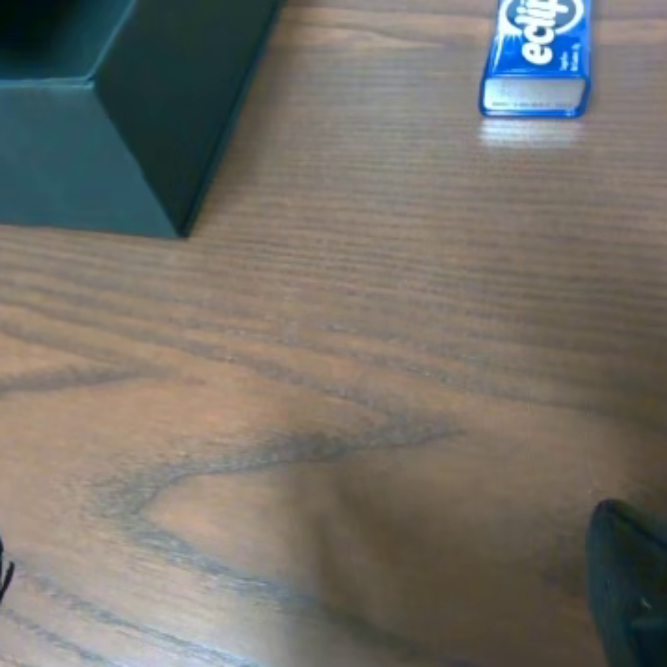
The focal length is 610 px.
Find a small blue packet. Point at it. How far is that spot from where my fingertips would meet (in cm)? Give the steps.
Where the fingertips would meet: pixel (281, 553), depth ≈ 9.5 cm
Small blue packet: pixel (537, 65), depth ≈ 22.3 cm
Forward = object depth - fingertip depth = 22.3 - 9.5 = 12.8 cm
Right of the fingertips ≈ 9.5 cm
Down from the fingertips ≈ -13.4 cm
Distance = √(forward² + right² + down²) = √(12.8² + 9.5² + (-13.4)²) = 20.8 cm
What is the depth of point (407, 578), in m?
0.17
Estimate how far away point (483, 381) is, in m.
0.19
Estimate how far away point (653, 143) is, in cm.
22.1
